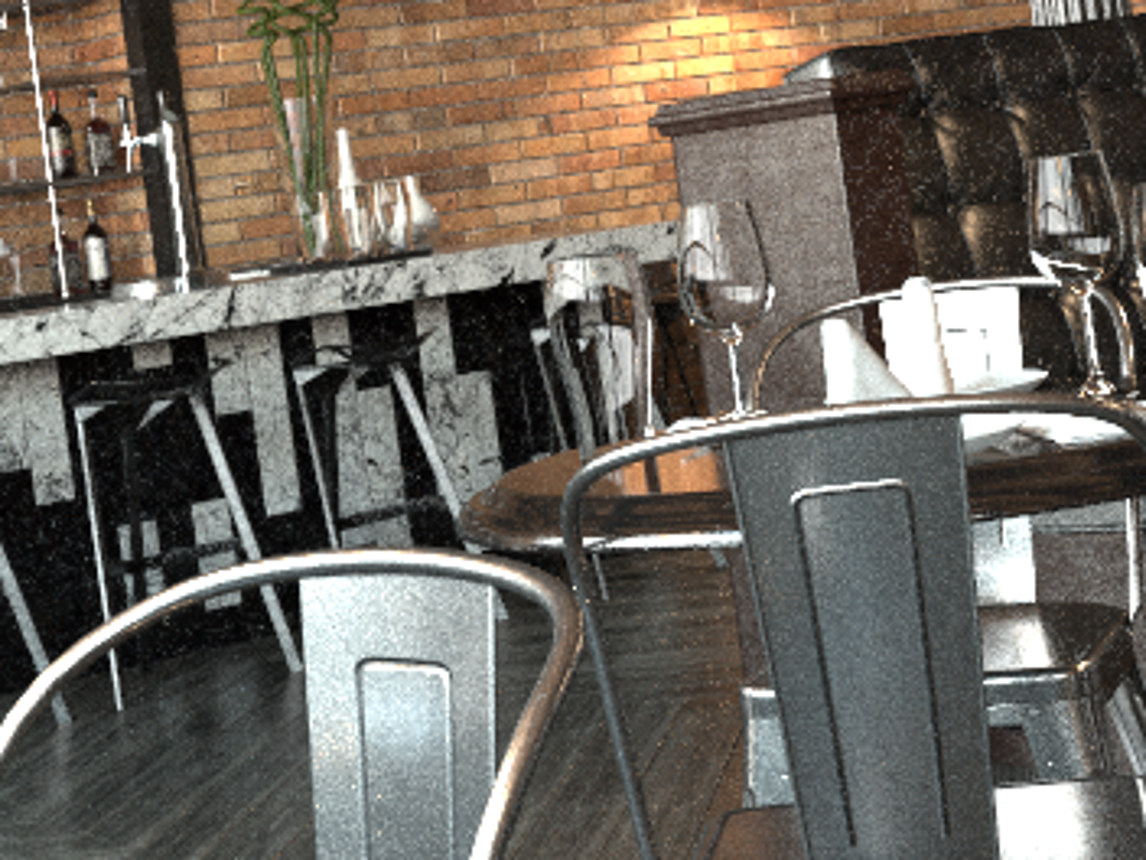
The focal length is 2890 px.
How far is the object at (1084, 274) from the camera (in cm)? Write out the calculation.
Opposite edges: (1084, 149), (1099, 397)
Actual size ≈ 24.8 cm
Size in pixels = √((1099 - 1084)² + (397 - 149)²) = 248 px
Distance from the camera = focal length · actual size / size in pixels = 2890 · 24.8 / 248 = 289.0 cm
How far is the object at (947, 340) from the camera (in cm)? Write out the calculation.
Opposite edges: (824, 391), (1048, 372)
Actual size ≈ 23.5 cm
Size in pixels = √((1048 - 824)² + (391 - 372)²) = 225 px
Distance from the camera = focal length · actual size / size in pixels = 2890 · 23.5 / 225 = 301.8 cm
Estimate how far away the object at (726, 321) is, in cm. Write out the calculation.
Opposite edges: (734, 204), (734, 414)
Actual size ≈ 20.9 cm
Size in pixels = 414 - 204 = 210 px
Distance from the camera = focal length · actual size / size in pixels = 2890 · 20.9 / 210 = 287.6 cm
